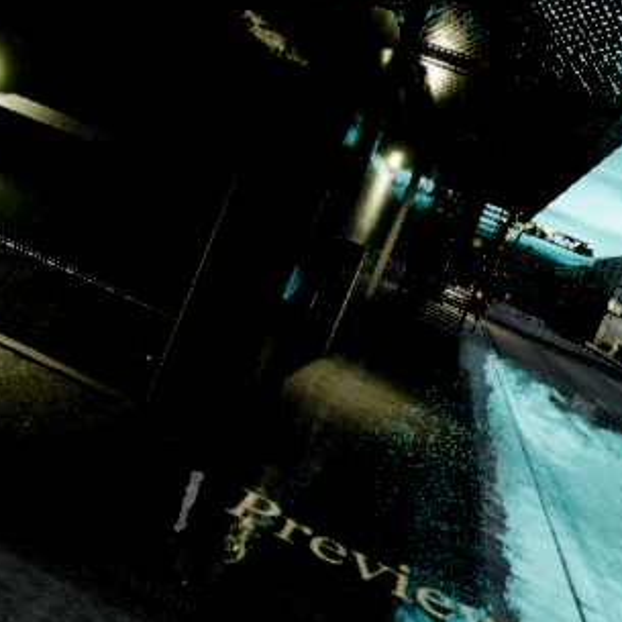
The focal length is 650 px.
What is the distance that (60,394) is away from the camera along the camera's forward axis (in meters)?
7.21

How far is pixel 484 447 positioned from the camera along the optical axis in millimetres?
11239

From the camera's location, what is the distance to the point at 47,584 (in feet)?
13.7

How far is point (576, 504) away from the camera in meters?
11.0

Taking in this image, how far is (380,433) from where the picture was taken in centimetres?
972

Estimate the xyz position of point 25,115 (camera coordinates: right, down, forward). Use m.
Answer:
(-3.41, -2.41, 7.94)

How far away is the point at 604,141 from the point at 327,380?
6232 millimetres

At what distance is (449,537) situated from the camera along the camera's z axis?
23.0 ft

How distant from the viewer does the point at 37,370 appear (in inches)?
300

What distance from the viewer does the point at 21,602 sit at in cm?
395

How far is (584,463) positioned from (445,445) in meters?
5.67

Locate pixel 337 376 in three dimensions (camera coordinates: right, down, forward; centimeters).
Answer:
(55, 113, 1222)

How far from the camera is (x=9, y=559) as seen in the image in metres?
4.25

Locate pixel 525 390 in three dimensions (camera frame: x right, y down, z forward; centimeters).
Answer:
(737, 259, 2211)
